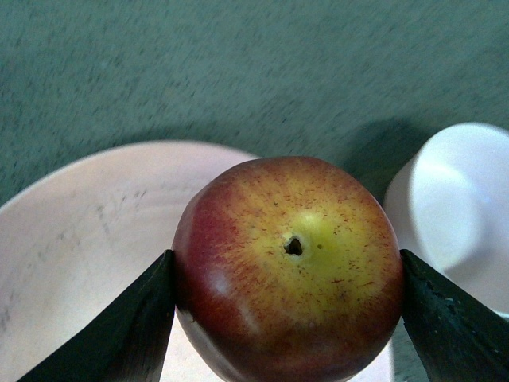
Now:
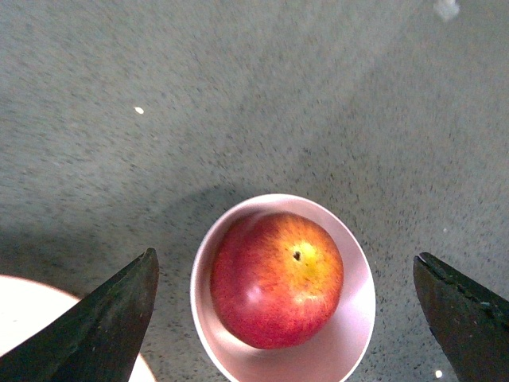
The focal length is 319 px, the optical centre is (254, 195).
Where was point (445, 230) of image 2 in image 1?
out of view
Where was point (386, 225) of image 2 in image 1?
out of view
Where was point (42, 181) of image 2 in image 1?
[245, 90]
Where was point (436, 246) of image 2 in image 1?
out of view
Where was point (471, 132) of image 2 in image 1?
out of view
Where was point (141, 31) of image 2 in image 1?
out of view
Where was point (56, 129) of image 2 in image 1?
[252, 47]
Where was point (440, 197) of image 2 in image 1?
out of view
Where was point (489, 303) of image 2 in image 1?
on the gripper
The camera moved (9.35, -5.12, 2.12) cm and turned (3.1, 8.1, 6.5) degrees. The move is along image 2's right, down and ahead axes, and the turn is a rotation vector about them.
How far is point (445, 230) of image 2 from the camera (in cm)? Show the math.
Match in image 1: out of view, so can't triangulate
Depth by eye ≈ 29.6 cm
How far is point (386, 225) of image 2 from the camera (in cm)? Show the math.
Match in image 1: out of view, so can't triangulate
Depth by eye ≈ 27.8 cm
